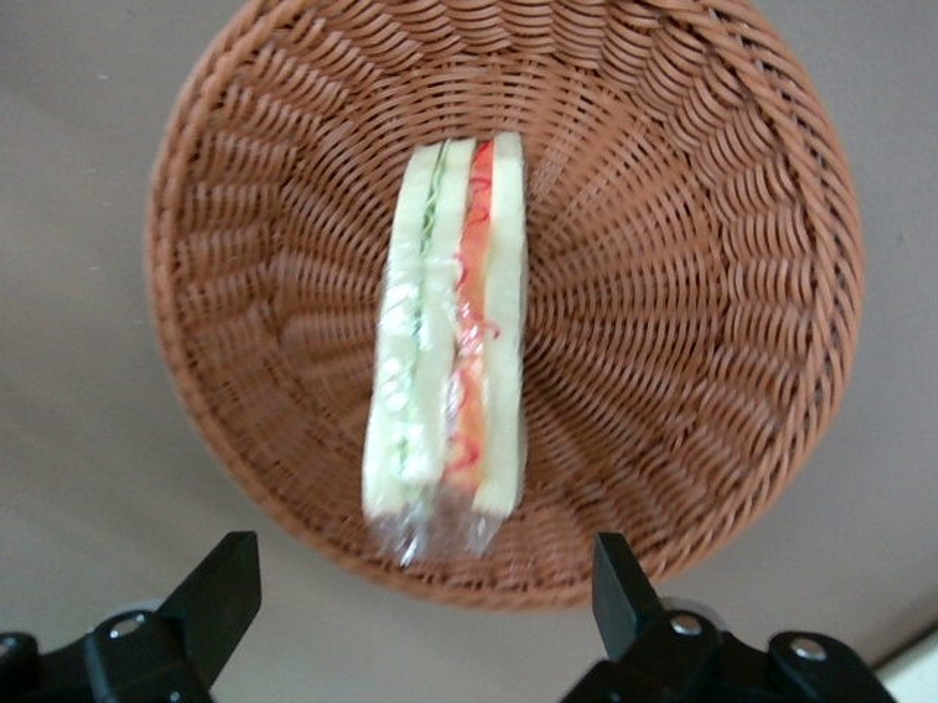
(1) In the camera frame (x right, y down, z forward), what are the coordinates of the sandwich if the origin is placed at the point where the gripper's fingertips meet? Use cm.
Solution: (0.2, -6.2, 3.0)
